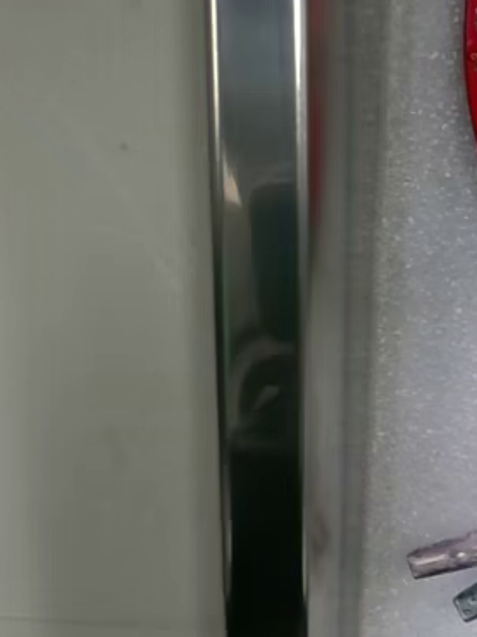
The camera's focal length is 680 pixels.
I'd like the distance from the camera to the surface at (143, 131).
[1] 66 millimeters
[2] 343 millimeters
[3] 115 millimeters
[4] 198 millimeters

[3] 115 millimeters

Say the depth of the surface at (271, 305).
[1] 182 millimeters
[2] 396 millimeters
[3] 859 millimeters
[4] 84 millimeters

[4] 84 millimeters

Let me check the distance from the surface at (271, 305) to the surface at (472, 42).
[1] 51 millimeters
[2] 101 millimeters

[1] 51 millimeters

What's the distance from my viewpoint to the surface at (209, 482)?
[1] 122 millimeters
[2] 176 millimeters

[1] 122 millimeters

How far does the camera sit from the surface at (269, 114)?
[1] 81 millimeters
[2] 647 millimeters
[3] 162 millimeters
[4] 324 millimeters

[1] 81 millimeters

